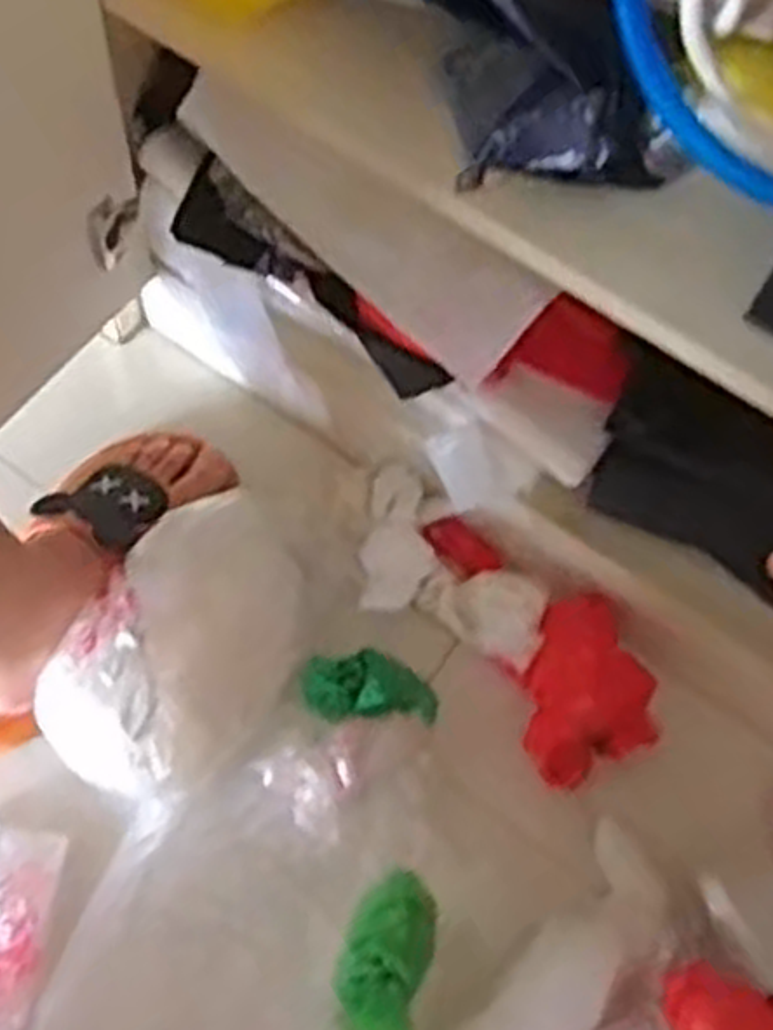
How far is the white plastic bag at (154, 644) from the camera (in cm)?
81.6
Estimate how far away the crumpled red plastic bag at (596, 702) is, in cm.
83.7
